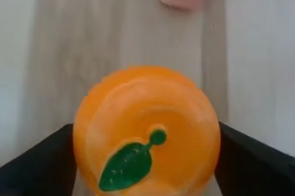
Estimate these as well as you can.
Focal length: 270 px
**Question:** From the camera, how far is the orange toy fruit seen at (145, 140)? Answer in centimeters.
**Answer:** 8.3 cm

